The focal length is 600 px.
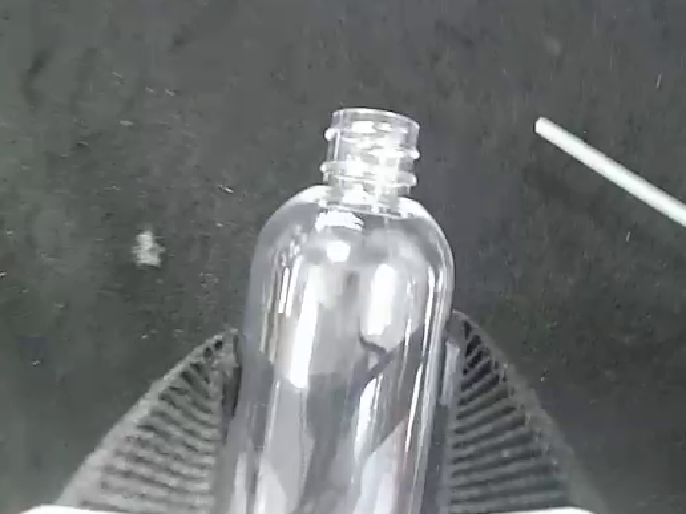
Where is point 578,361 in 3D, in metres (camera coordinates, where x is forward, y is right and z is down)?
(0.186, 0.073, 0.033)

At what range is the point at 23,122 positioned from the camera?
0.22 m

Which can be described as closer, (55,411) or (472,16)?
(472,16)

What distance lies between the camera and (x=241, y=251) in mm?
203

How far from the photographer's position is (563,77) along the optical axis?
18.1 centimetres

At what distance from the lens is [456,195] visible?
0.620 feet

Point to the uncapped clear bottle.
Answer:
(346,380)

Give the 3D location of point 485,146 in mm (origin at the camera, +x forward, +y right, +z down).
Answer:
(186, 44, -34)

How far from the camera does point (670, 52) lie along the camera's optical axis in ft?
0.57

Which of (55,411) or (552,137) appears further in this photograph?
(55,411)

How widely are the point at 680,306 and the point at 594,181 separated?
4.5 centimetres

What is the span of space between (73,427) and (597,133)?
0.669ft

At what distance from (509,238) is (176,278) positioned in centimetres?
11.2

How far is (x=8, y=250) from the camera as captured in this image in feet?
0.73

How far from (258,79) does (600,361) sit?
0.14m

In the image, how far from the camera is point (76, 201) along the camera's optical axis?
21.5 centimetres

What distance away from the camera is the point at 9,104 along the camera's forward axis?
0.22 m
